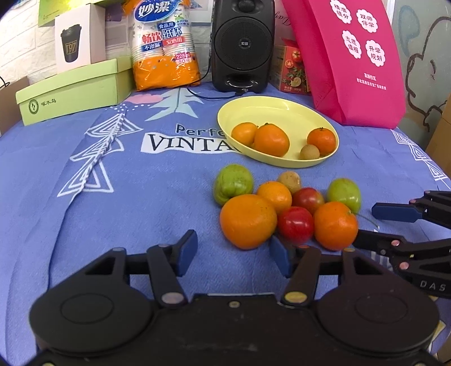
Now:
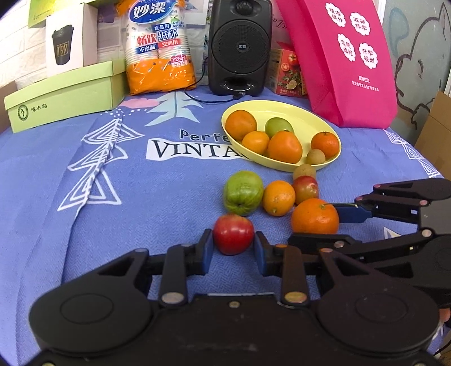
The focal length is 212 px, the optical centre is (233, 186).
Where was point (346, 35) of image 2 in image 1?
[352, 32]
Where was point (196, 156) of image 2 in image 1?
[188, 150]
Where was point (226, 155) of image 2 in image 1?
[218, 149]
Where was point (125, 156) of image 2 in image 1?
[122, 149]
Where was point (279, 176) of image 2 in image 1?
[269, 170]
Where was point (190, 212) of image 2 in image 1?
[173, 201]
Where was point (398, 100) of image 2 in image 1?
[409, 100]
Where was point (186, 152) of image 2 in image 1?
[179, 146]
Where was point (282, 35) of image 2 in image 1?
[288, 32]
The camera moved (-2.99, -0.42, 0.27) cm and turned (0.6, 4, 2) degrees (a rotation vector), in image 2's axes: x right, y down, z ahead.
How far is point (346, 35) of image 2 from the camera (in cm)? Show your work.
Same point in image 1: (352, 32)
Lens distortion: too large to triangulate
Depth by eye ~ 34.8 cm
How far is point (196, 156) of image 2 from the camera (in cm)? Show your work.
Same point in image 1: (188, 150)
Lens distortion: small
With the camera's turn undone = (188, 150) rotated by (-0.6, -4, -2) degrees = (171, 154)
Shift in x = 171 - 196 = -25 px
Pixels from centre = 171 - 233 = -62 px
Depth = (focal length * move right - pixels from centre * move ahead) / shift = (212 * (-2.99) - (-62) * 0.27) / (-25) = (-633.88 - (-16.74)) / (-25) = -617.14 / (-25) = 24.7 cm
